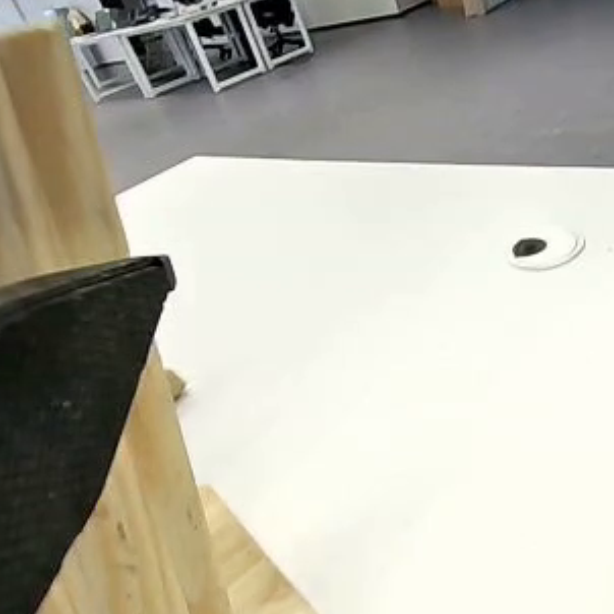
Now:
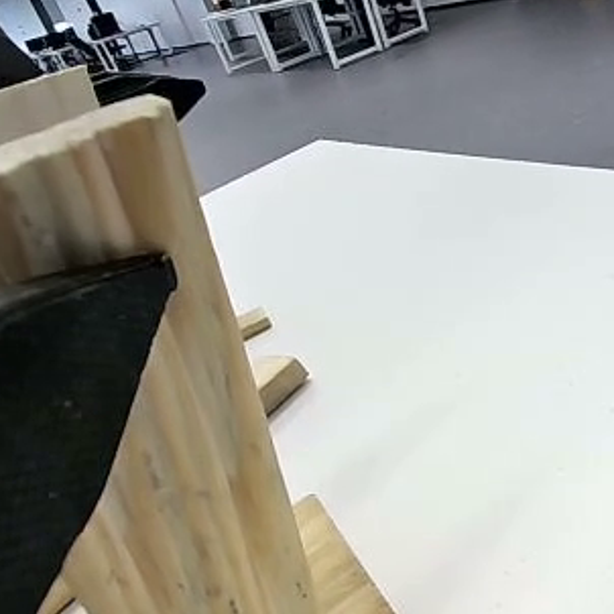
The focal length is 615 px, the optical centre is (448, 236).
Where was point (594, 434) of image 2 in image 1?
[479, 402]
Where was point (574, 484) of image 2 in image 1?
[461, 451]
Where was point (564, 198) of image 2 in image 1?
[446, 193]
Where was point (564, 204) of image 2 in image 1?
[446, 198]
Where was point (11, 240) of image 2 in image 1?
moved
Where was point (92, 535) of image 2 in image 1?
out of view
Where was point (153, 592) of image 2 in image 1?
out of view
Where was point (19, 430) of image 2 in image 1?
on the gripper
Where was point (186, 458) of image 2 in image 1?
out of view
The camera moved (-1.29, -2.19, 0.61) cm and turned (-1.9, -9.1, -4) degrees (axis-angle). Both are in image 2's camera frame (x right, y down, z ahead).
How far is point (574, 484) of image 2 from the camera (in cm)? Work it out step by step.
Match in image 1: (461, 451)
Lens distortion: small
With the camera's turn undone = (461, 451) rotated by (1.9, 9.1, 4) degrees = (545, 435)
Disparity in y = 435 - 484 = -49 px
Pixels from centre = 435 - 236 = 199 px
Depth = (focal length · move down - pixels from centre · move ahead) / disparity = (615 · (-2.19) - 199 · 0.61) / (-49) = (-1346.85 - 121.39) / (-49) = -1468.24 / (-49) = 30.0 cm
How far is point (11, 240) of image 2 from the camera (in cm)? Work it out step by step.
Match in image 1: it moved, so can't triangulate
Estimated depth ≈ 8.4 cm
